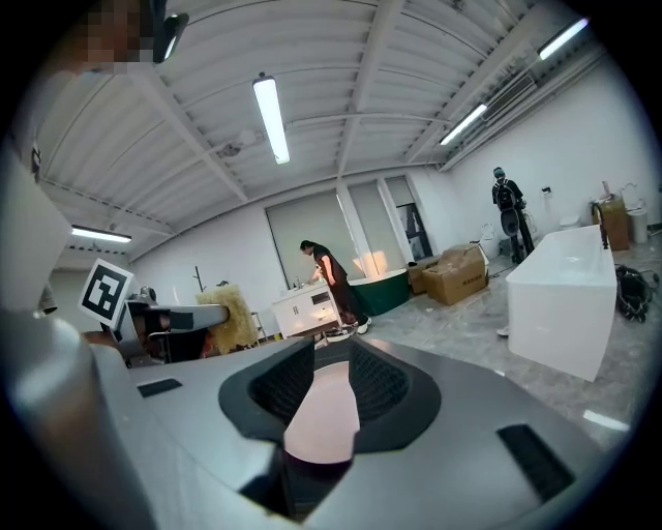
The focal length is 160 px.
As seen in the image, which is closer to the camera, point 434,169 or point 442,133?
point 442,133

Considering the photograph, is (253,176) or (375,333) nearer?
(375,333)

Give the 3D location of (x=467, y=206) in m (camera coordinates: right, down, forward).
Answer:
(3.582, -1.457, 3.236)

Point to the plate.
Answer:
(323, 418)

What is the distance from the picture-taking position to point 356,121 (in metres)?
1.667

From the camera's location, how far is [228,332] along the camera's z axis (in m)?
0.179

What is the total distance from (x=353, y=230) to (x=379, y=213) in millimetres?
778

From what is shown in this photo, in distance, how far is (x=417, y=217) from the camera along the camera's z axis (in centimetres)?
358.4

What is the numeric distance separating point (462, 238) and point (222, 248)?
221.04 inches

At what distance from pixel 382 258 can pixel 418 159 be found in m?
2.691

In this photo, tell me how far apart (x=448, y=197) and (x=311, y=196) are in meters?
3.525

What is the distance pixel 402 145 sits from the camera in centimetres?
272.2

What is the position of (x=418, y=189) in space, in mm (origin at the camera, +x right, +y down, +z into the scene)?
(2135, -1756, 3349)

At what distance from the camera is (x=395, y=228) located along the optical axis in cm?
327.3

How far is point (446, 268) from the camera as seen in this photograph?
1934 mm

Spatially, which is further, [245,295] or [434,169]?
[434,169]

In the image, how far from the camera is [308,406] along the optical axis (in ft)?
0.897

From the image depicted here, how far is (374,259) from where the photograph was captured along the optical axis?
10.586 feet
